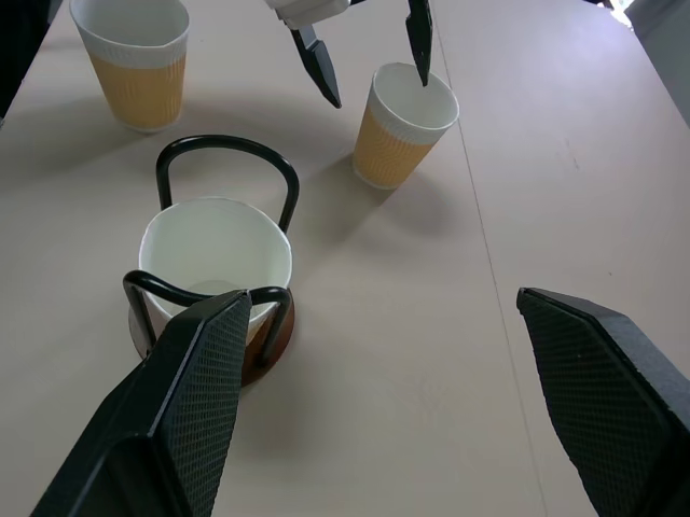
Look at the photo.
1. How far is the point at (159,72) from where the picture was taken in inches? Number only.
11.7
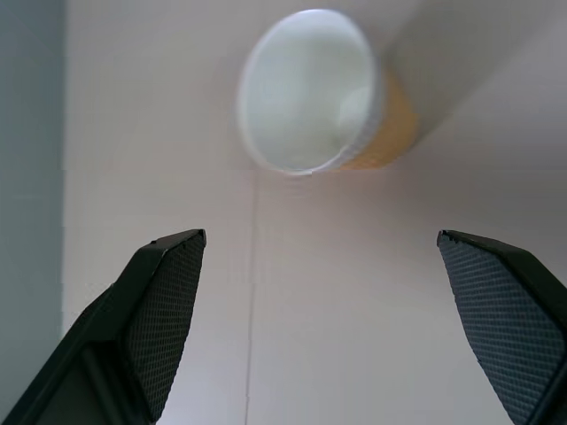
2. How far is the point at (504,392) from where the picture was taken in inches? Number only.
2.9
